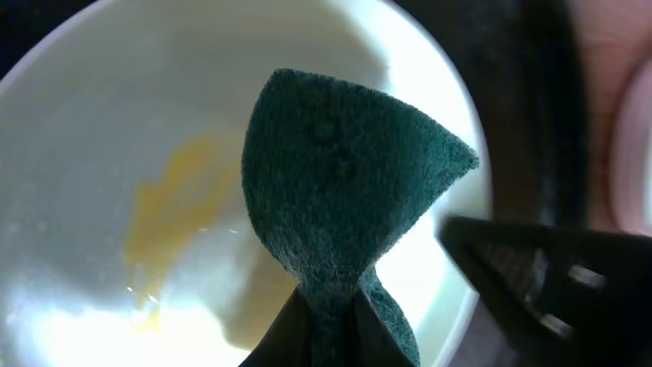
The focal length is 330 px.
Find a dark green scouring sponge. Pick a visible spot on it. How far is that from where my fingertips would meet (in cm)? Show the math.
Where the fingertips would meet: pixel (325, 301), depth: about 9.5 cm
Dark green scouring sponge: pixel (346, 194), depth: about 8.0 cm
Ahead = object depth - fingertip depth = 8.0 - 9.5 = -1.5 cm
Right of the fingertips: about 0.5 cm
Down from the fingertips: about -3.1 cm
Distance = sqrt(ahead^2 + right^2 + down^2) = sqrt((-1.5)^2 + 0.5^2 + (-3.1)^2) = 3.5 cm
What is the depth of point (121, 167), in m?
0.106
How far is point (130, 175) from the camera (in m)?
0.108
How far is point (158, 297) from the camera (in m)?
0.115
